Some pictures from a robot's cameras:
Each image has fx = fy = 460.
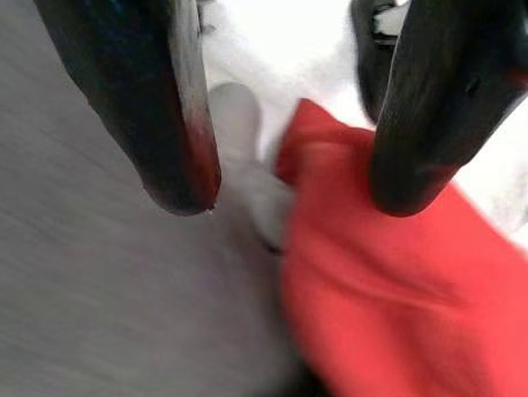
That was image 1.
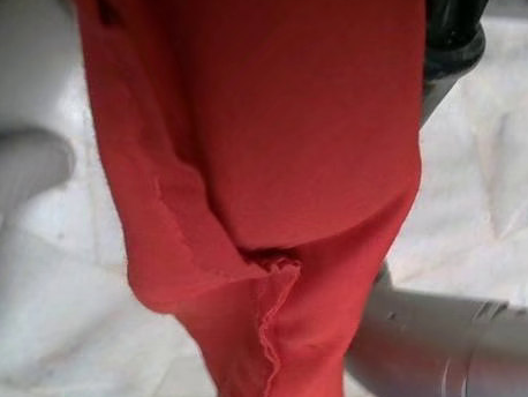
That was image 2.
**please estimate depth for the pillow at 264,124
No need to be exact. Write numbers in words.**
three inches

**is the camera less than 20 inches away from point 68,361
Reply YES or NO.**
NO

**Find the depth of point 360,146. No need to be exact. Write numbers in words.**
three inches

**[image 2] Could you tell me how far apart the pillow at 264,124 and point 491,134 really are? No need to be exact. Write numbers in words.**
thirty-four inches

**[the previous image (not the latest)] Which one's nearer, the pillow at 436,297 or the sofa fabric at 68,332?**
the pillow

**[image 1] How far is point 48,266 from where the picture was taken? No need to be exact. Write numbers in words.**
seven inches

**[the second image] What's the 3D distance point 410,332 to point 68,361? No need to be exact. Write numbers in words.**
twenty-six inches

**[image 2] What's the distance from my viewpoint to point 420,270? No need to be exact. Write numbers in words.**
thirty-four inches

